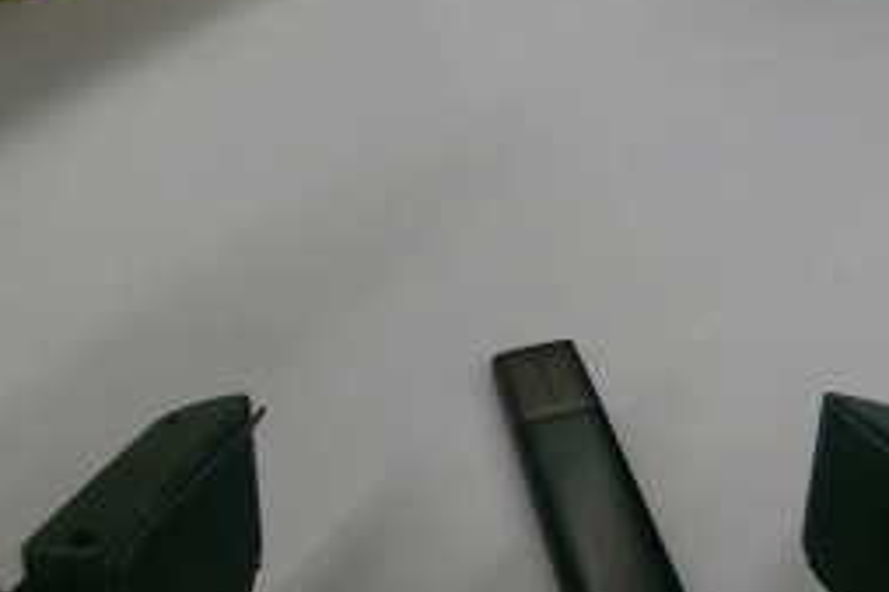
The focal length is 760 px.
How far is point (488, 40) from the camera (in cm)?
19.9
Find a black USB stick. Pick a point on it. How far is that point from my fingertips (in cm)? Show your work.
Where the fingertips would meet: at (521, 446), depth ≈ 11.4 cm
Black USB stick: at (603, 537), depth ≈ 12.0 cm
Forward = object depth − fingertip depth = 12.0 − 11.4 = 0.6 cm
Right of the fingertips ≈ 1.4 cm
Down from the fingertips ≈ 1.5 cm
Straight-line distance = √(forward² + right² + down²) = √(0.6² + 1.4² + 1.5²) = 2.1 cm
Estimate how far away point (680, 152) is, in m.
0.18
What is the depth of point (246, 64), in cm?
19.1
